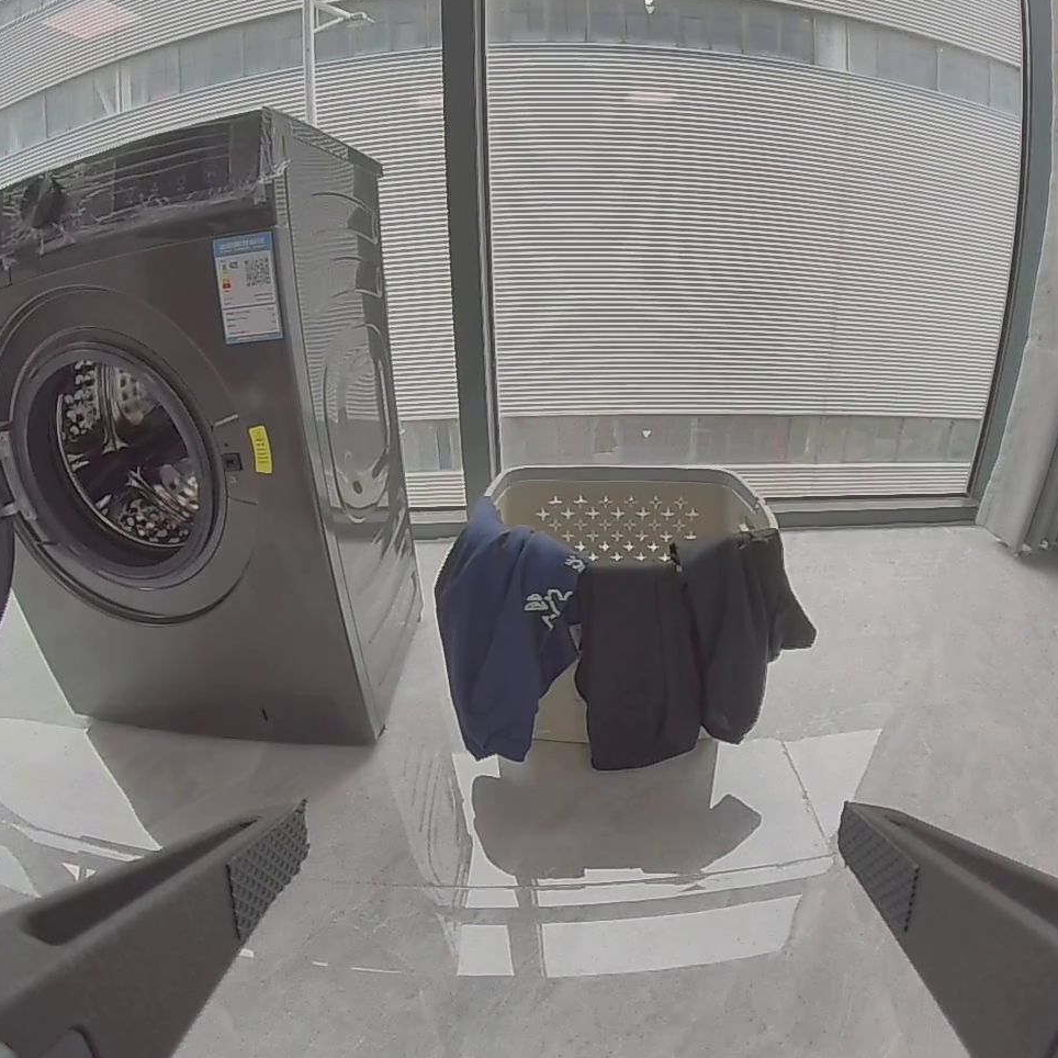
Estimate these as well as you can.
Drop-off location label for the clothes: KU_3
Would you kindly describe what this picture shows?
A front-loading washing machine with its door open stands beside a light-coloured basket with dark clothes draped over its rim, in front of large windows, with two gripper jaws in the foreground.
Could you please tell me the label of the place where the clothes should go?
The clothes should go to the location labelled KU_3.
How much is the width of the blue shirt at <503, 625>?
0.184 m.
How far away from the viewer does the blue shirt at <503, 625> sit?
0.662 m.
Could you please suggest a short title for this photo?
Laundry Basket Beside a Washing Machine
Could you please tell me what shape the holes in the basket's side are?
Four-pointed stars or crosses
